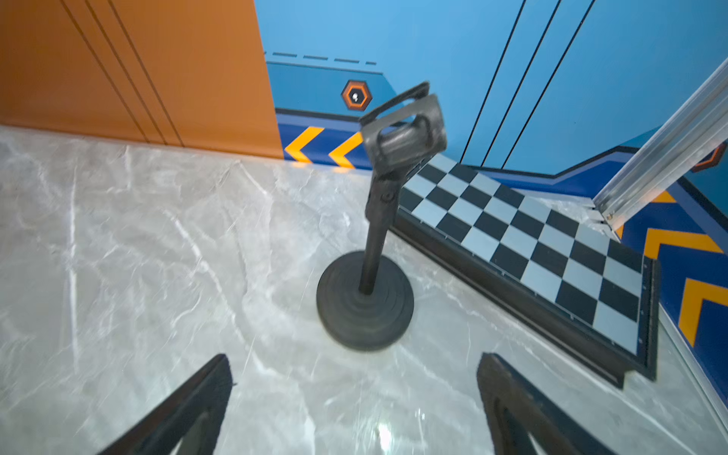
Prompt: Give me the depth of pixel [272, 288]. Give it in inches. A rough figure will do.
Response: 12 inches

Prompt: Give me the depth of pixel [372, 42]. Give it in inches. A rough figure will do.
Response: 13 inches

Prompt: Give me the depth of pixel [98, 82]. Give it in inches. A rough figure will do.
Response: 17 inches

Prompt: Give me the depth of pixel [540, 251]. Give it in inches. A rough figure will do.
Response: 12 inches

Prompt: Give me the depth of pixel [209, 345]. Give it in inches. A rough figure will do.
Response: 10 inches

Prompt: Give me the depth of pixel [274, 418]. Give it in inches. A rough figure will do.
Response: 9 inches

